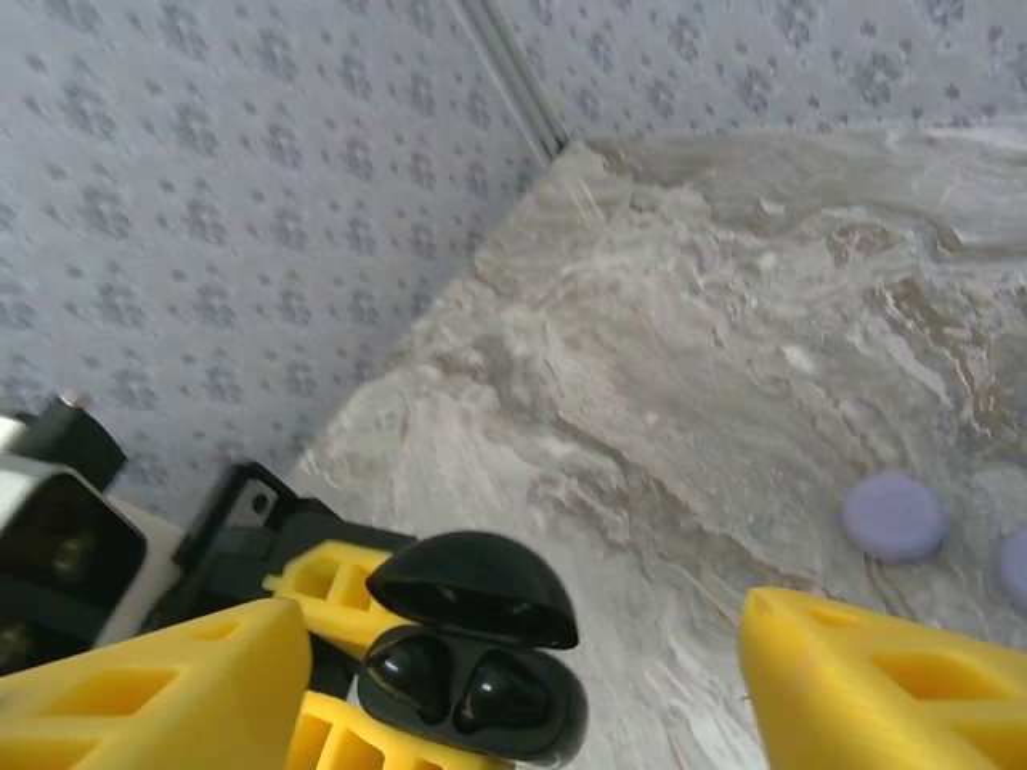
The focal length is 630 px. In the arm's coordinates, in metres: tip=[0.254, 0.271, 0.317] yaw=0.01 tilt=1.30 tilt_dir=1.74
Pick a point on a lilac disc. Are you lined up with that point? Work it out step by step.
Lilac disc: pixel (896, 515)
Spot straight below the gripper: below the picture
Offset right in the picture ≈ 0.084 m
Offset up in the picture ≈ 0.151 m
Picture right, in the arm's axes = (cos(yaw), sin(yaw)) = (cos(0.01), sin(0.01)) = (1.000, 0.010)
Picture up, in the arm's axes = (-sin(yaw), cos(yaw)) = (-0.010, 1.000)
Move = offset right · picture right + offset up · picture up = 0.084 · (1.000, 0.010) + 0.151 · (-0.010, 1.000) = (0.082, 0.152) m
Goal = tip + move = (0.254, 0.271) + (0.082, 0.152) = (0.336, 0.423) m
Distance to move = √(0.082² + 0.152²) = 0.173 m
Lined up (within 0.02 m)? 0.173 ≥ 0.02, so no
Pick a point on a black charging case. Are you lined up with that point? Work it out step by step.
Black charging case: pixel (474, 690)
Spot straight below the gripper: below the picture
Offset right in the picture ≈ -0.023 m
Offset up in the picture ≈ 0.001 m
Picture right, in the arm's axes = (cos(yaw), sin(yaw)) = (cos(0.01), sin(0.01)) = (1.000, 0.010)
Picture up, in the arm's axes = (-sin(yaw), cos(yaw)) = (-0.010, 1.000)
Move = offset right · picture right + offset up · picture up = -0.023 · (1.000, 0.010) + 0.001 · (-0.010, 1.000) = (-0.023, 0.001) m
Goal = tip + move = (0.254, 0.271) + (-0.023, 0.001) = (0.231, 0.272) m
Distance to move = √((-0.023)² + 0.001²) = 0.023 m
Lined up (within 0.02 m)? 0.023 ≥ 0.02, so no
